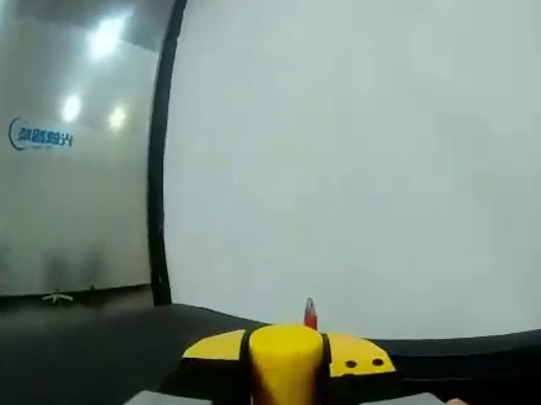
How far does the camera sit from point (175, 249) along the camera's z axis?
81.0cm

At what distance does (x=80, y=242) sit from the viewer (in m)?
0.65

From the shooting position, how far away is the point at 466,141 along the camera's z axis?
0.34 meters

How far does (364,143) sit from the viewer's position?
0.46 metres

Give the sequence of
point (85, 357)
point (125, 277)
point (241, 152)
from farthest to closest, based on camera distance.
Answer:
point (125, 277) > point (241, 152) > point (85, 357)

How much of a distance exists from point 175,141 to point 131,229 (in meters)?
0.33

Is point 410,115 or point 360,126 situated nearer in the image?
point 410,115

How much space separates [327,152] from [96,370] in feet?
1.90

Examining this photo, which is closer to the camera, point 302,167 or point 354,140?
point 354,140

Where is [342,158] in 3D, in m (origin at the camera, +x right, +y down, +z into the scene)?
(0.134, -0.083, 0.482)

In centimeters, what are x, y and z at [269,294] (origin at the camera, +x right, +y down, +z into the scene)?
(-0.3, 20.7, 57.0)

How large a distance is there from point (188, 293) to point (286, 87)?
0.65 meters

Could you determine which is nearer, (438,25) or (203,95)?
(438,25)

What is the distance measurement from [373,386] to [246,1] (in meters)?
0.98

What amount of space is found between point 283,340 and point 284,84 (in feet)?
1.93

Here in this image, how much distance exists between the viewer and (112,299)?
0.70 m

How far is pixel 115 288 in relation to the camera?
717 millimetres

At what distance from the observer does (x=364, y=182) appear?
17.88 inches

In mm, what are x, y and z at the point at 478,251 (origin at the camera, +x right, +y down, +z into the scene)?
(332, 76, 323)

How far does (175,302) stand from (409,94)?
2.903 feet

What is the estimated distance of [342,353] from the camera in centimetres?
8.2

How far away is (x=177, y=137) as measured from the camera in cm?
83.8

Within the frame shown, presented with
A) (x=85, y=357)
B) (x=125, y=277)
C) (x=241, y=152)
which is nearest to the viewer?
(x=85, y=357)
